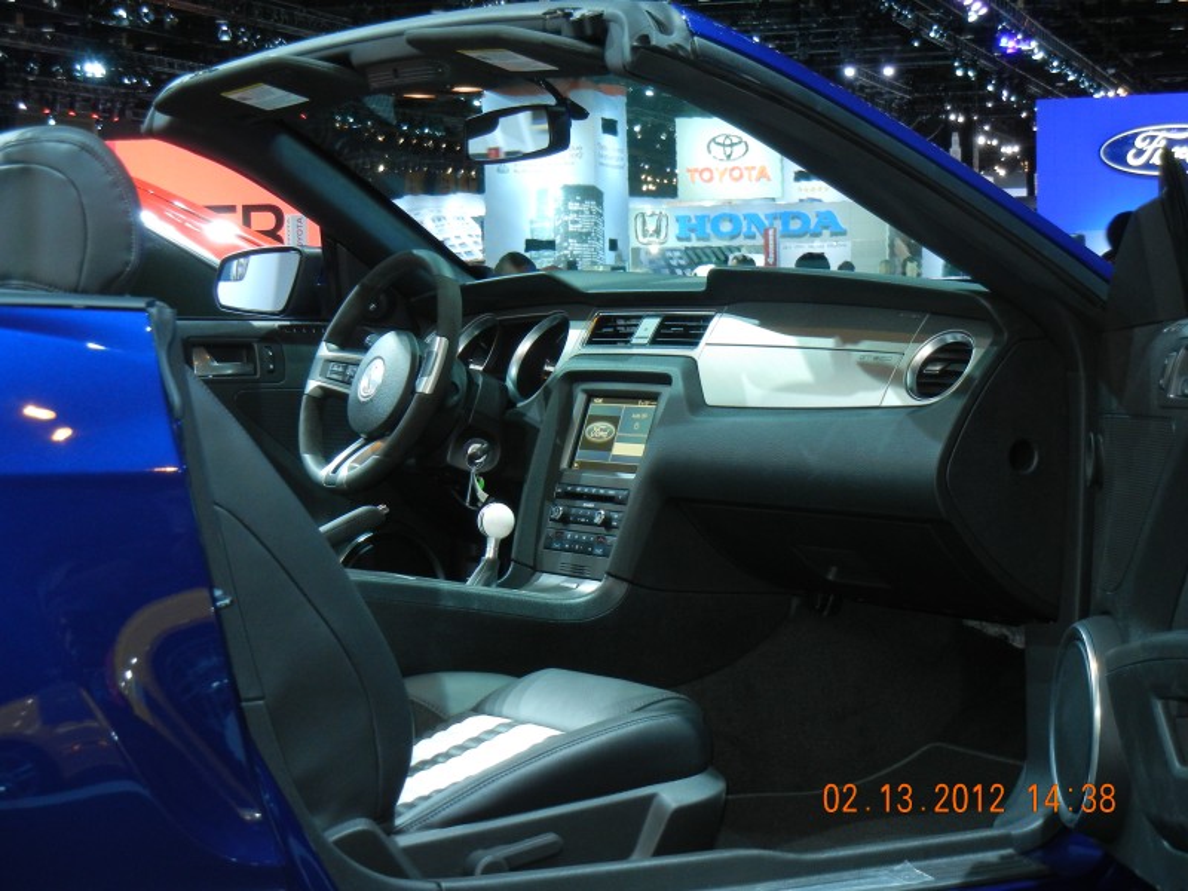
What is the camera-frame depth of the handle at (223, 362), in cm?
406.1
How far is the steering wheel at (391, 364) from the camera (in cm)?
382.1
